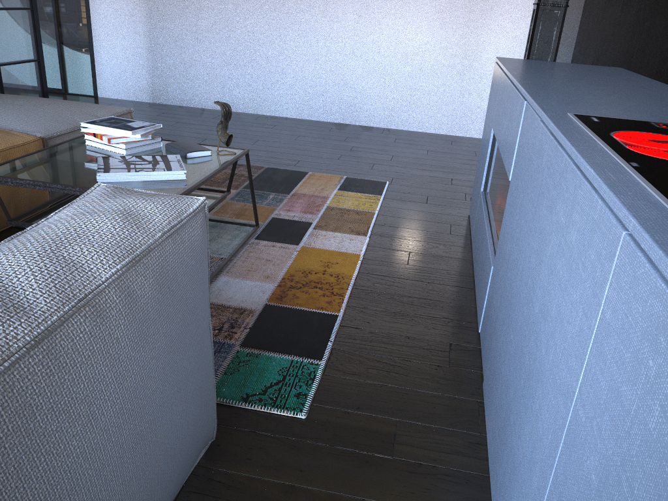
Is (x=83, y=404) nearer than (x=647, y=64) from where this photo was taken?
Yes

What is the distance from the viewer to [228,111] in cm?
244

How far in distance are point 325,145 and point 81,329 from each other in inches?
150

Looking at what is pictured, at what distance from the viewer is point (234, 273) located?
2.35 metres

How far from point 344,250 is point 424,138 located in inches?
104

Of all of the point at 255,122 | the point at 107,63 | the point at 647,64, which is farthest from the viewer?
the point at 647,64

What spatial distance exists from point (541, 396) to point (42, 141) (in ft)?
8.62

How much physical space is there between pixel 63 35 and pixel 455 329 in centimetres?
519

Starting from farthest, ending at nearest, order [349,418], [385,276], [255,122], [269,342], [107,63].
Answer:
1. [107,63]
2. [255,122]
3. [385,276]
4. [269,342]
5. [349,418]

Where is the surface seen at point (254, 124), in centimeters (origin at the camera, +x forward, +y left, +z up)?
(504, 70, 113)

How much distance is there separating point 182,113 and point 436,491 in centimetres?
457

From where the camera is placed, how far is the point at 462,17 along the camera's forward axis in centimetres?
482

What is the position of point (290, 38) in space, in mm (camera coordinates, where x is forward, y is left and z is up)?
(5149, 386, 1918)

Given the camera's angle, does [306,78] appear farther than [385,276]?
Yes

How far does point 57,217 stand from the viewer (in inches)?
42.6

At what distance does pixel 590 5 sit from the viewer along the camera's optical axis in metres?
9.28

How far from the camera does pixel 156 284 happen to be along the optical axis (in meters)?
1.02

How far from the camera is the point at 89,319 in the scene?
0.84 m

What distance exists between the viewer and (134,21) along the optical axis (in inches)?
211

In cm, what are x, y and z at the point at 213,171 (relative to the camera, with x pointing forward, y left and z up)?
(225, 47, 32)

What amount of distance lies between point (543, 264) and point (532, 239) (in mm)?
156

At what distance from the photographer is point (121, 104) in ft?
17.8
